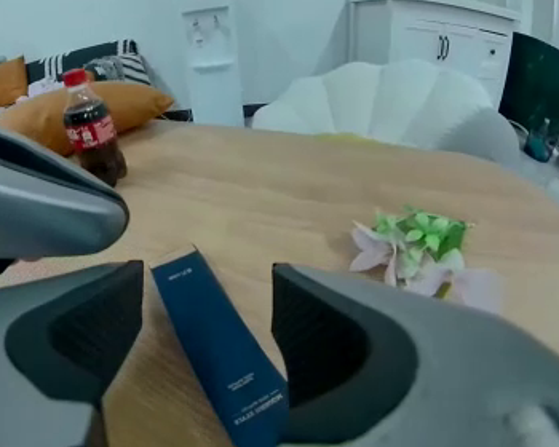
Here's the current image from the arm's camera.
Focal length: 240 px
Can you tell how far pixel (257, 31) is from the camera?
about 1145 millimetres

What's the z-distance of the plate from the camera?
I don't see a plate.

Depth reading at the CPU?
There isn't a CPU in this view.

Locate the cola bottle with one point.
(90, 131)

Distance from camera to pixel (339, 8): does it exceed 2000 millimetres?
no

